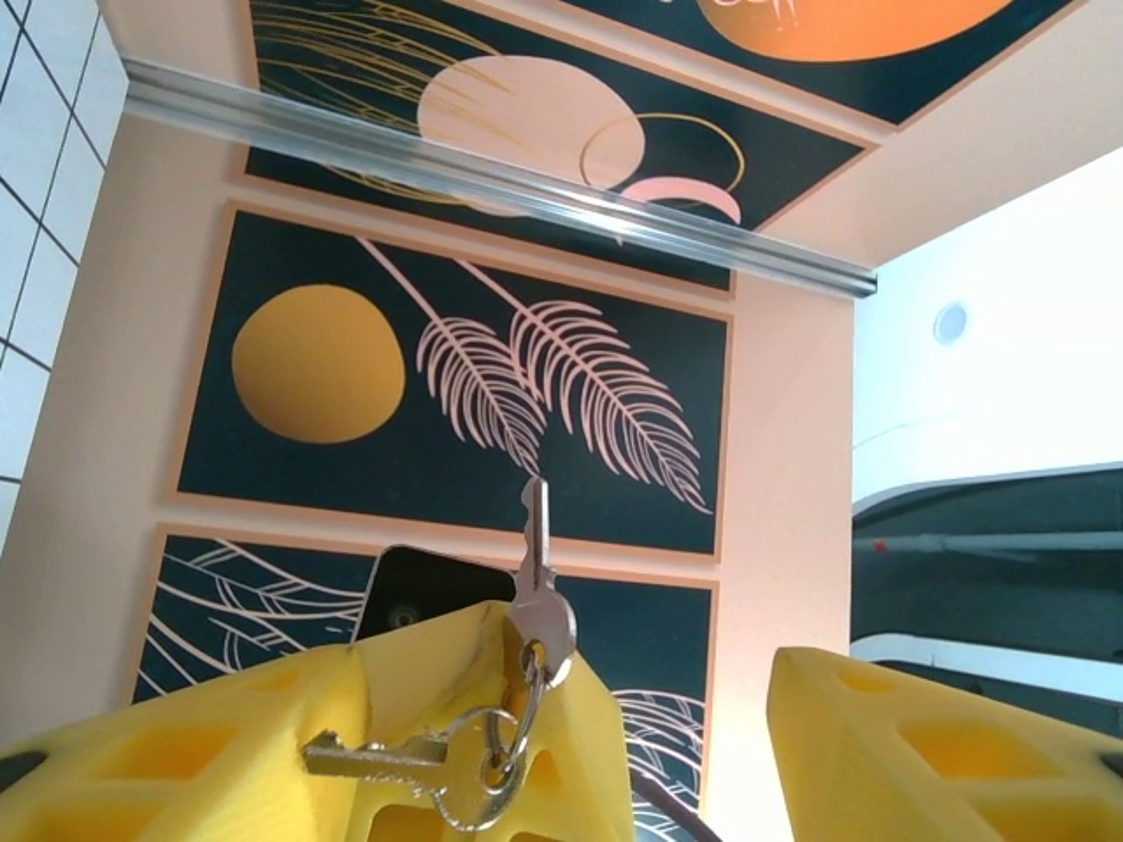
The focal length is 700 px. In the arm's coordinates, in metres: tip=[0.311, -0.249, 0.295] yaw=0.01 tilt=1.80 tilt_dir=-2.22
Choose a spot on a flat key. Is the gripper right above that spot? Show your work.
Flat key: pixel (372, 758)
Where the gripper would land: (556, 677)
Error right in the picture ~ -0.007 m
Error up in the picture ~ 0.010 m (measured in the arm's xy plane; from this camera angle, the point appears below the landing spot)
Picture right, in the arm's axes = (cos(yaw), sin(yaw)) = (cos(0.01), sin(0.01)) = (1.000, 0.010)
Picture up, in the arm's axes = (-sin(yaw), cos(yaw)) = (-0.010, 1.000)
Move = error right * picture right + error up * picture up = -0.007 * (1.000, 0.010) + 0.010 * (-0.010, 1.000) = (-0.007, 0.010) m
New position = tip + move = (0.311, -0.249) + (-0.007, 0.010) = (0.304, -0.239) m
Length of the move = sqrt((-0.007)**2 + 0.010**2) = 0.012 m
Lined up (within 0.02 m)? 0.012 < 0.02, so yes
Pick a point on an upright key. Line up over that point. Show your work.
Upright key: pixel (539, 553)
Where the gripper would land: (556, 677)
Error right in the picture ~ -0.004 m
Error up in the picture ~ -0.018 m (measured in the arm's xy plane; from this camera angle, the point appears above the landing spot)
Picture right, in the arm's axes = (cos(yaw), sin(yaw)) = (cos(0.01), sin(0.01)) = (1.000, 0.010)
Picture up, in the arm's axes = (-sin(yaw), cos(yaw)) = (-0.010, 1.000)
Move = error right * picture right + error up * picture up = -0.004 * (1.000, 0.010) + (-0.018) * (-0.010, 1.000) = (-0.004, -0.018) m
New position = tip + move = (0.311, -0.249) + (-0.004, -0.018) = (0.307, -0.267) m
Length of the move = sqrt((-0.004)**2 + (-0.018)**2) = 0.018 m
Already lined up (within 0.02 m)? 0.018 < 0.02, so yes
